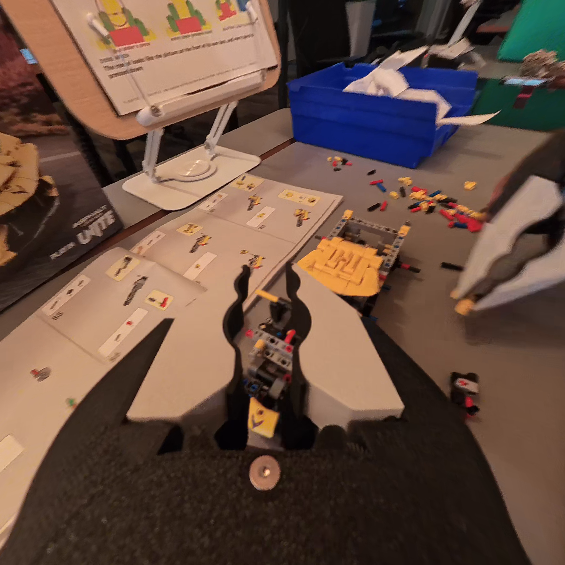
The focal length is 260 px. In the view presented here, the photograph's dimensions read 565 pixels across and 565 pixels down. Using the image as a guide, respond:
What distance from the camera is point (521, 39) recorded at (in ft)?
3.23

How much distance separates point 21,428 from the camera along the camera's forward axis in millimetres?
192

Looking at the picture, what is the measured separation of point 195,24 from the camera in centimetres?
33.9

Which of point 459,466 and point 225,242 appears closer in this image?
point 459,466

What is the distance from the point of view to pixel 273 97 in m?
3.25

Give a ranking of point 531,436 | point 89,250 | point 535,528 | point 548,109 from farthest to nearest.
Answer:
point 548,109, point 89,250, point 531,436, point 535,528

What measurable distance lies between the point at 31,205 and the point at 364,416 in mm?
378

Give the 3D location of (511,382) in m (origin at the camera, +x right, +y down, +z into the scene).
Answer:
(0.186, 0.082, 0.221)

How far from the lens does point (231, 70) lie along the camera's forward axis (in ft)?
1.24

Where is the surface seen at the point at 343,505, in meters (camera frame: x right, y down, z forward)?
(0.010, 0.039, 0.045)

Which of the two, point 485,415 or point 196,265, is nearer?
point 485,415

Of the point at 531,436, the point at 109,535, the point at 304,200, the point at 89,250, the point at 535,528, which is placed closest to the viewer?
the point at 109,535

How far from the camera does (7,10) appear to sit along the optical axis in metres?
0.23

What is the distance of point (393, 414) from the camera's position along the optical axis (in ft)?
0.21

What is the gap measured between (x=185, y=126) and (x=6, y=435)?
287.7 centimetres

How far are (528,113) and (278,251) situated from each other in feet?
2.44

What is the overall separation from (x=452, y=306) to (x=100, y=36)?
0.46 metres

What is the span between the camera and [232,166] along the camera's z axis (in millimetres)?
502

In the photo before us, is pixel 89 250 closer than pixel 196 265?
No

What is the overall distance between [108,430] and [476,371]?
0.27 m

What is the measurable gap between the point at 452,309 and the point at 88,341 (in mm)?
359

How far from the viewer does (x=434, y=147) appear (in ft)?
1.45

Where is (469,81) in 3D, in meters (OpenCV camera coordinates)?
(0.343, -0.372, 0.515)
